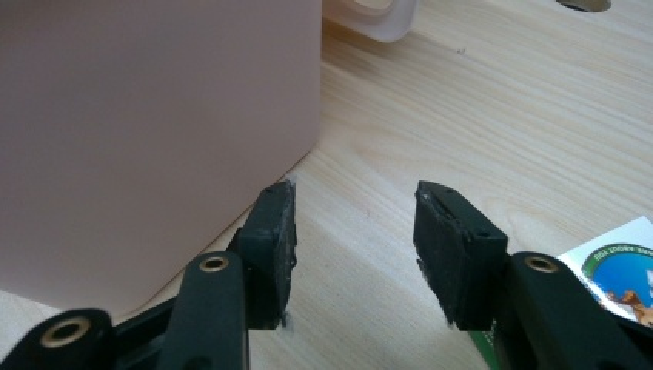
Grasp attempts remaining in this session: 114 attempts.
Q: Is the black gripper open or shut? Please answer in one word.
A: Open
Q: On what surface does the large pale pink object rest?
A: The large pale pink object rests on a light wooden surface.
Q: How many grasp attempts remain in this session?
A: There are 114 attempts remaining in this session.
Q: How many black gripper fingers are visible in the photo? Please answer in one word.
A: Two
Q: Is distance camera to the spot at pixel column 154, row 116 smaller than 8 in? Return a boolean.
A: true
